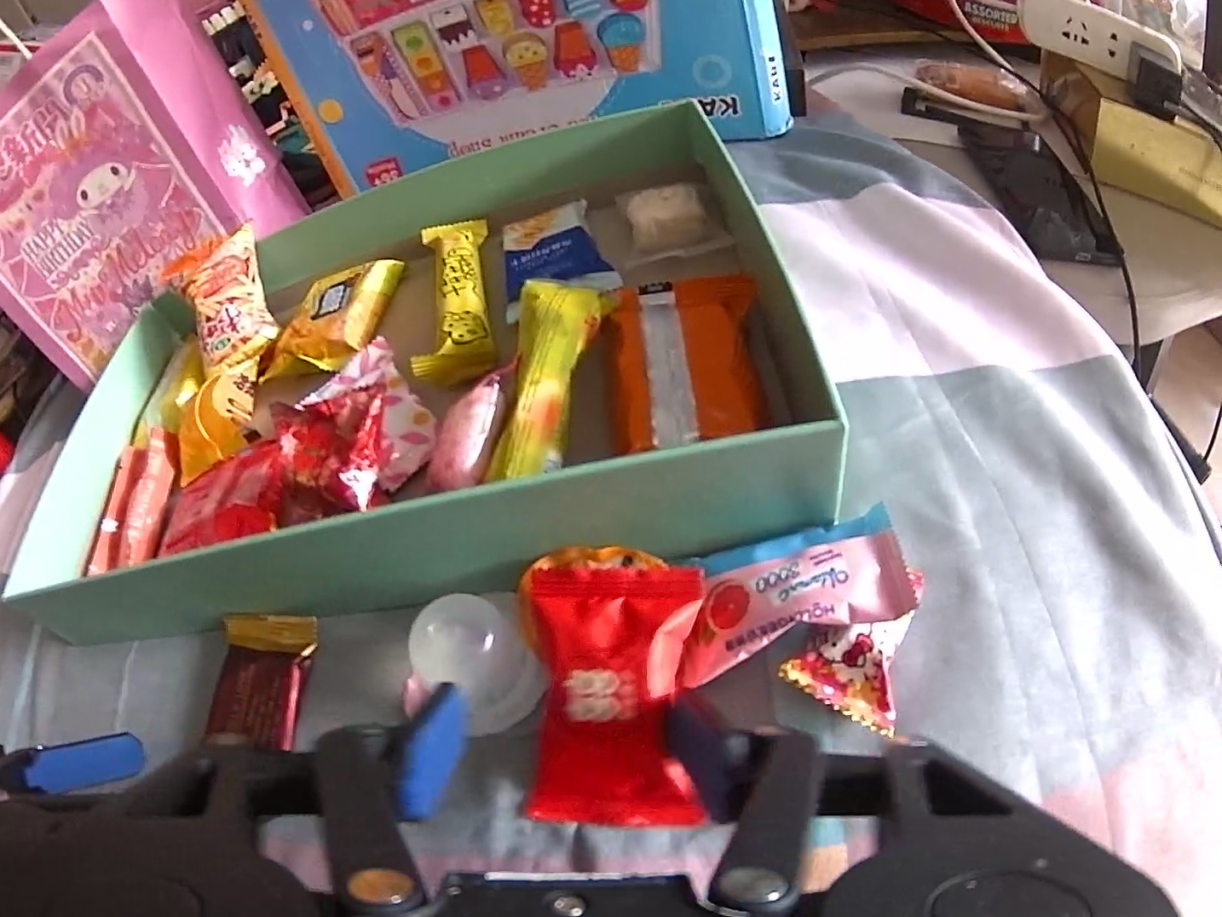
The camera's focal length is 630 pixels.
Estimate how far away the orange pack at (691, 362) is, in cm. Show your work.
True size ≈ 4.8 cm
Edges: (613, 370), (749, 357)
Size in the image = sqrt((749 - 613)^2 + (370 - 357)^2) = 137 px
Distance = focal length * true size / size in the image = 630 * 4.8 / 137 = 22.1 cm
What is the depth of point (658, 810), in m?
0.14
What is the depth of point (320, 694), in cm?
21.5
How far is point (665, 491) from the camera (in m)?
0.16
